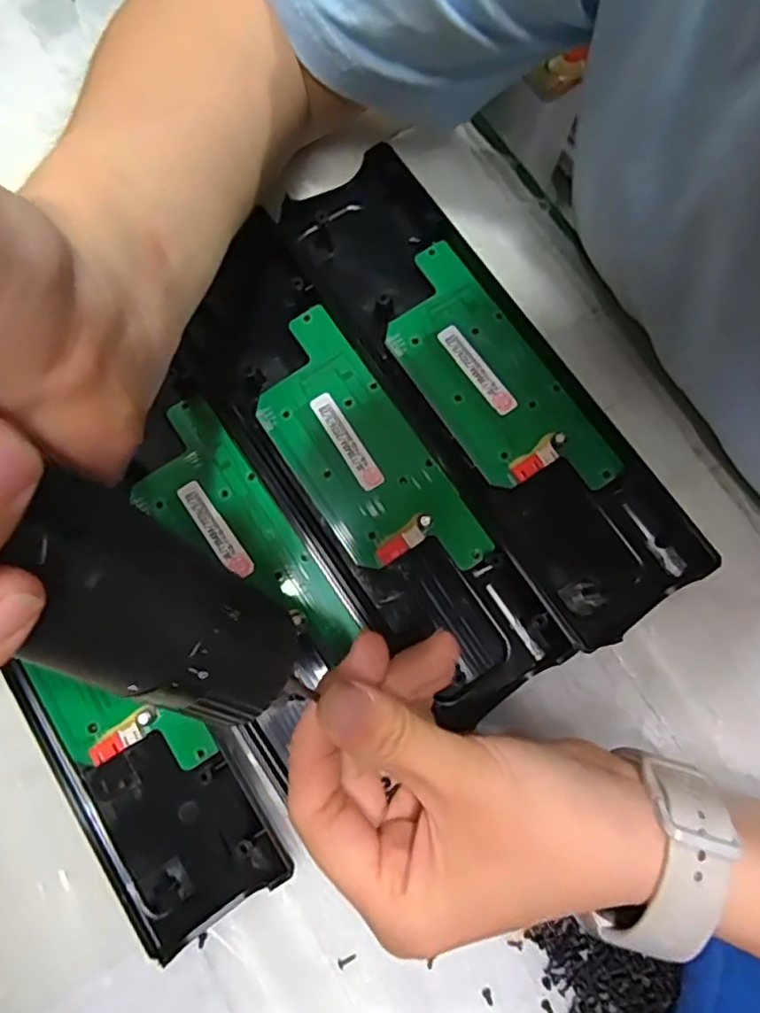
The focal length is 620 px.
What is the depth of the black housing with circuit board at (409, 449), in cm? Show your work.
Edges: (220, 269), (520, 687)
True span ~ 23.3 cm
Span in the image = sqrt((520 - 220)**2 + (687 - 269)**2) = 515 px
Depth = focal length * true span / span in the image = 620 * 23.3 / 515 = 28.1 cm
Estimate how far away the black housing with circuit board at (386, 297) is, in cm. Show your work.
Edges: (324, 195), (654, 608)
True span ~ 24.4 cm
Span in the image = sqrt((654 - 324)**2 + (608 - 195)**2) = 529 px
Depth = focal length * true span / span in the image = 620 * 24.4 / 529 = 28.6 cm
